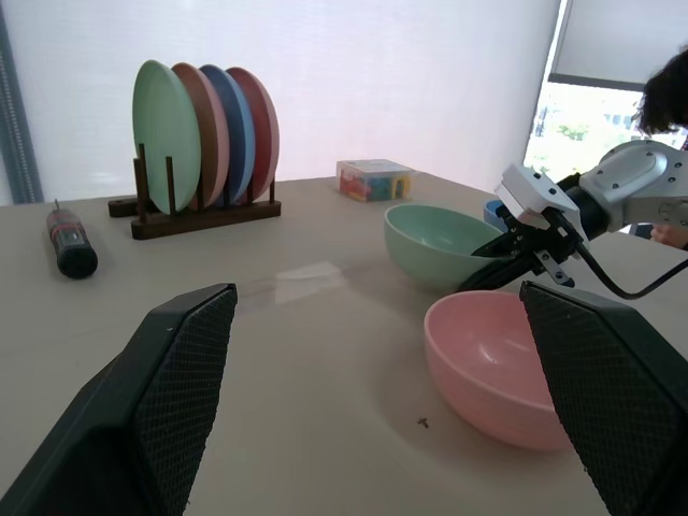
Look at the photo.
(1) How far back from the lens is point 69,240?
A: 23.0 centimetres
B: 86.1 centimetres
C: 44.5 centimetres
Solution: C: 44.5 centimetres
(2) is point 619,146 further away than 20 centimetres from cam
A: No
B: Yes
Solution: B: Yes
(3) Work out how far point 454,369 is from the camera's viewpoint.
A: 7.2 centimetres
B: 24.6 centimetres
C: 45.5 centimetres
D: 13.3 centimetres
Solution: B: 24.6 centimetres
